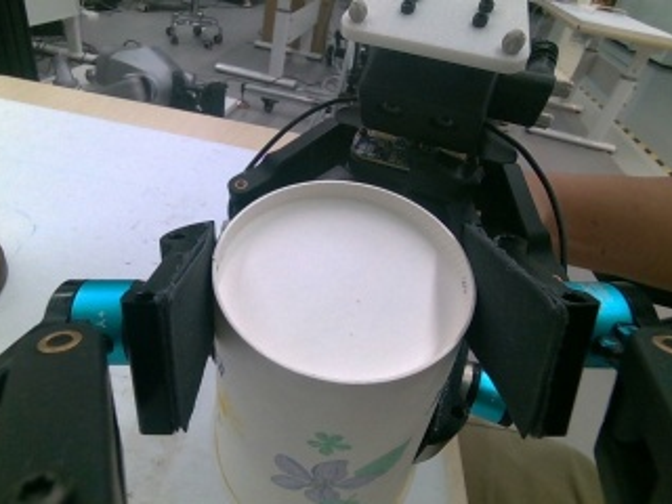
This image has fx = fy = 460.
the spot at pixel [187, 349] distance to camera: 3.1 inches
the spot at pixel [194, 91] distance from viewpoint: 73.3 inches
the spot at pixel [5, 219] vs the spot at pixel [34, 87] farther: The spot at pixel [34, 87]
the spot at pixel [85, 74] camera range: 80.8 inches
